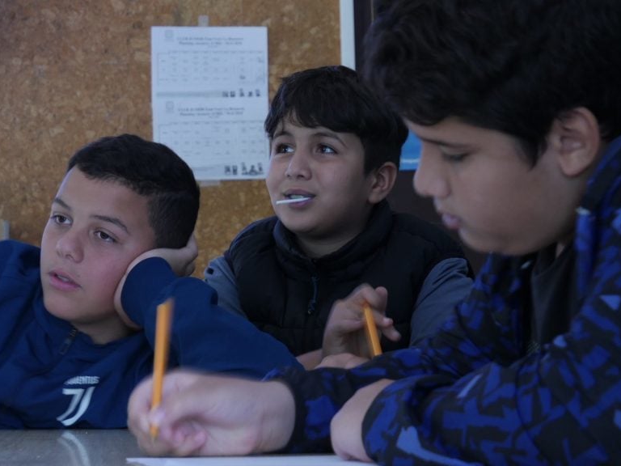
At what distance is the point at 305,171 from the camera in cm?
164

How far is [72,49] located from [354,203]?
148 cm

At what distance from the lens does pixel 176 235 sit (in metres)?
1.52

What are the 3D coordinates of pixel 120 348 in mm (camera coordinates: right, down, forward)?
(-280, 170, 1342)

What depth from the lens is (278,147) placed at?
5.64 ft

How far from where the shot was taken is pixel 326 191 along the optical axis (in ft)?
5.41

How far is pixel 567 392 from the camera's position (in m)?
0.61

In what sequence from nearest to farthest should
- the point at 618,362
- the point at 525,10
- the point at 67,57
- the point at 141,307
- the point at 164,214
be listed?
1. the point at 618,362
2. the point at 525,10
3. the point at 141,307
4. the point at 164,214
5. the point at 67,57

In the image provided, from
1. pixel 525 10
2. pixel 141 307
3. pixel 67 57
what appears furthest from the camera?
pixel 67 57

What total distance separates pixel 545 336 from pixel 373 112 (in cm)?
89

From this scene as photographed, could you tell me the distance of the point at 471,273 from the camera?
65.6 inches

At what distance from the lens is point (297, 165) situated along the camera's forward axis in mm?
1642

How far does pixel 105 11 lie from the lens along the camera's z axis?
281cm

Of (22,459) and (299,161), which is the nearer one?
(22,459)

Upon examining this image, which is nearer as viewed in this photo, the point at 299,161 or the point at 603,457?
the point at 603,457

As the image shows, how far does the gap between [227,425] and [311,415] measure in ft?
0.27

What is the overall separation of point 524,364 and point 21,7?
2.46 m

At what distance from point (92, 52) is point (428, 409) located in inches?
92.8

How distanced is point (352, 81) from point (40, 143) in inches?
54.9

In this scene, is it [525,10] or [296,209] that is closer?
[525,10]

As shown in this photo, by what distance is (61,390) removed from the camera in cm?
129

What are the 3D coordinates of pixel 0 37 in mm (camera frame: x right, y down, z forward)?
(-946, -596, 2753)

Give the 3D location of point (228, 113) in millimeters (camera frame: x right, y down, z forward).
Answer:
(-258, -375, 2872)
